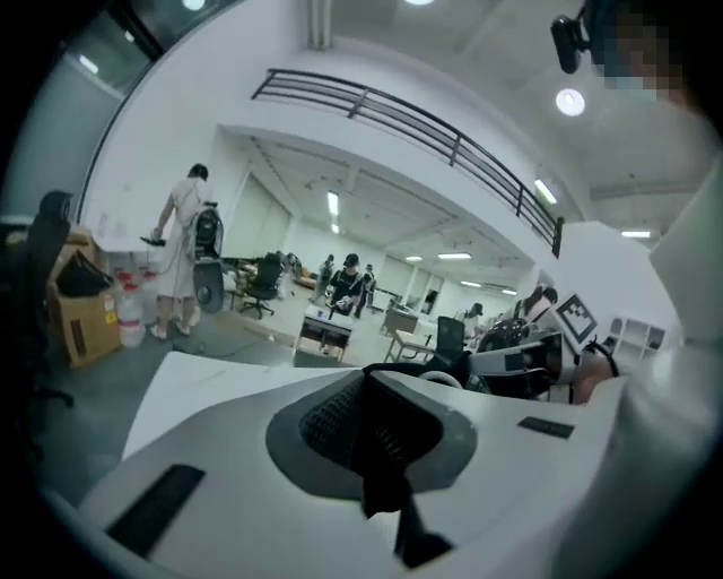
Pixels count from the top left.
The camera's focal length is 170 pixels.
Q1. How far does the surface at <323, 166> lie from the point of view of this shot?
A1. Close to 250.4 cm.

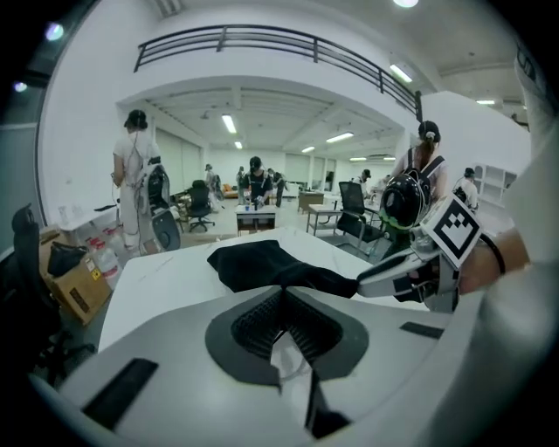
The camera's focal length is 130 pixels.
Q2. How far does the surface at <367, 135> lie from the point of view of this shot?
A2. Close to 330.9 cm.

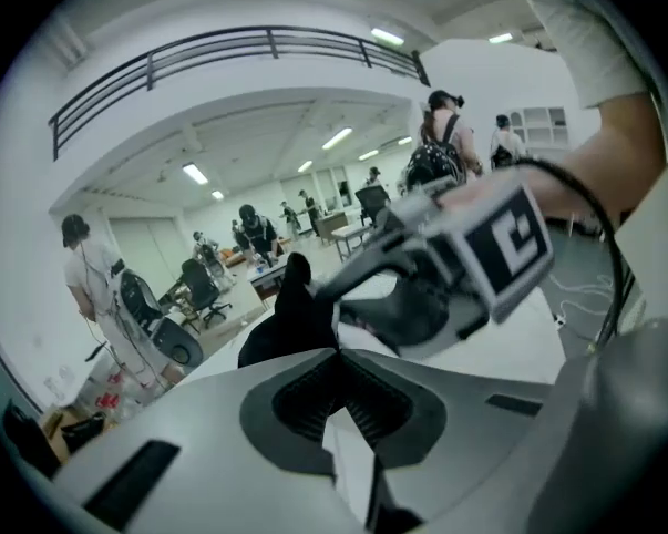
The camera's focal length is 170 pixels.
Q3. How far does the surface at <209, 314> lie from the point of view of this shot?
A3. Close to 264.4 cm.

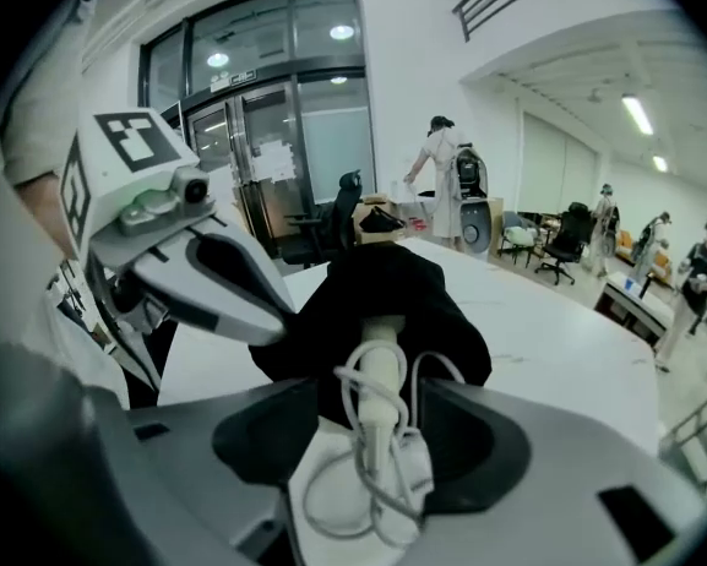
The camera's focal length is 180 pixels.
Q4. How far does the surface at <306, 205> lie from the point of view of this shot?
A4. Close to 244.0 cm.

